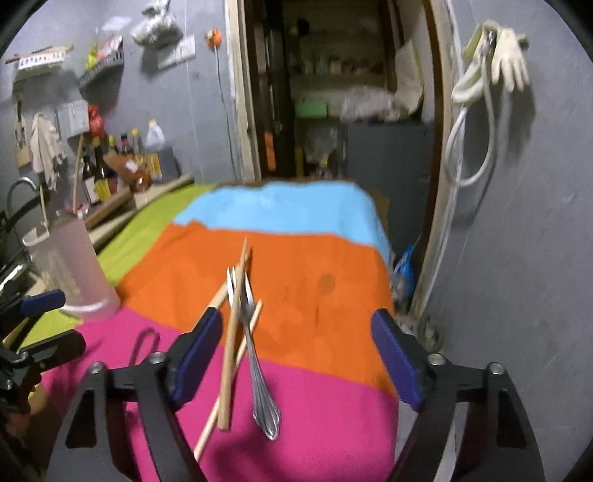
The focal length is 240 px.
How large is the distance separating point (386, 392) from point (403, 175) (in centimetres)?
110.7

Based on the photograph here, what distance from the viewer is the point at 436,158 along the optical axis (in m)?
0.722

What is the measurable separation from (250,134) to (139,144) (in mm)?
501

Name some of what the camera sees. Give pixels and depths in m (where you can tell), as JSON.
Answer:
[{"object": "metal fork", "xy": [260, 391], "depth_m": 0.145}, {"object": "white slotted basket", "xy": [77, 272]}, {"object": "green mat", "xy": [144, 230], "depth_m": 0.385}, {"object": "open doorway", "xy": [335, 108], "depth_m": 1.736}]

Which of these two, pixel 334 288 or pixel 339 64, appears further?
pixel 339 64

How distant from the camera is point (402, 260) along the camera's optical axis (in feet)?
3.760

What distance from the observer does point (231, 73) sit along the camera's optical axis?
0.611m

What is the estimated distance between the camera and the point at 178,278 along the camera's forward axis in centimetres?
27.4

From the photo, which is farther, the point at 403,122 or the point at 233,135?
the point at 403,122

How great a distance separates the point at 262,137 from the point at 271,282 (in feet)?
2.402

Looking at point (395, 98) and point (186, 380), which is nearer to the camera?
point (186, 380)

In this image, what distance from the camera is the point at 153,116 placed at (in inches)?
27.56

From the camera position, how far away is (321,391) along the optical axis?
0.144 meters

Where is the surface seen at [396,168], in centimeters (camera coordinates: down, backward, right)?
(-35.5, -103.5, 48.8)

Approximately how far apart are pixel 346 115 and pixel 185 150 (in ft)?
2.603

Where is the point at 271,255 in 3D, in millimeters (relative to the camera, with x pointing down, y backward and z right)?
(19, -300, -32)

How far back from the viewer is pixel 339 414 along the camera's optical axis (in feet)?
0.415

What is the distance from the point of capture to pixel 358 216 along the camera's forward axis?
1.187 feet
